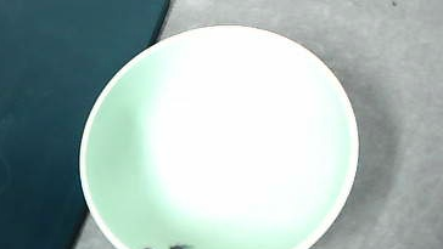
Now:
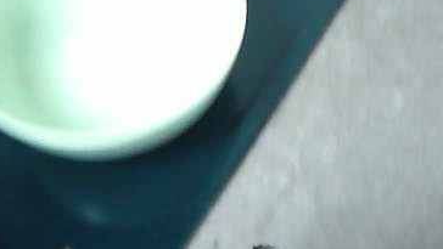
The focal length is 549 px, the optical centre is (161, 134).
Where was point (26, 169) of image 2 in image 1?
out of view
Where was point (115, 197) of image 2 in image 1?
[5, 235]
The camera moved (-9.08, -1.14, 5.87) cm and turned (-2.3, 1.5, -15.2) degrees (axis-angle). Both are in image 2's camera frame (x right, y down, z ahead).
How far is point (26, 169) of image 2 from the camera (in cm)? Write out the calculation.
In image 1: out of view, so can't triangulate
Estimated depth ≈ 28.5 cm
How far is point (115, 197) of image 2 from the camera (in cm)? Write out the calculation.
In image 1: (5, 235)
Lens distortion: small
Without the rotation = (5, 235) rotated by (2.3, -1.5, 15.2) degrees = (-28, 167)
Parallax in x = -28 - 115 = -143 px
Pixels from centre = -28 - 161 = -189 px
Depth = (focal length * move right - pixels from centre * move ahead) / parallax = (549 * (-9.08) - (-189) * 5.87) / (-143) = (-4984.92 - (-1109.43)) / (-143) = -3875.49 / (-143) = 27.1 cm
